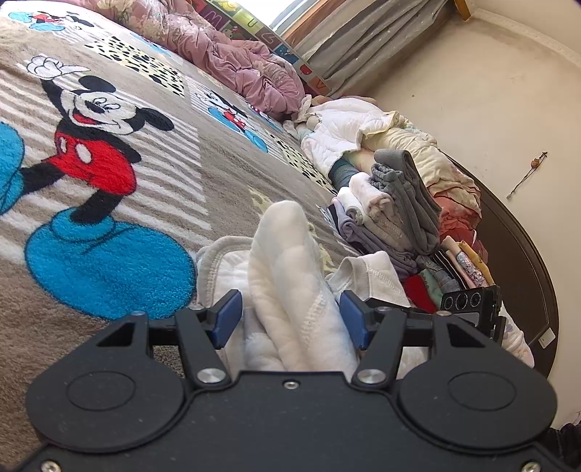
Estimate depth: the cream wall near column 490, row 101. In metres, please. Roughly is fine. The cream wall near column 490, row 101 sits about 1.20 m away.
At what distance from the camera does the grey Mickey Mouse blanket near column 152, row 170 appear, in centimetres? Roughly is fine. Somewhere near 23 cm.
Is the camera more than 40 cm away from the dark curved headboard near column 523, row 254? yes
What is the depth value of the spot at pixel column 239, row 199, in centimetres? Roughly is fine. That's 33 cm.
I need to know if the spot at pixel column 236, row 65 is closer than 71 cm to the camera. no
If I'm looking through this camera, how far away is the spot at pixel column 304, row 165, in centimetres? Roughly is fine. Close to 86 cm.
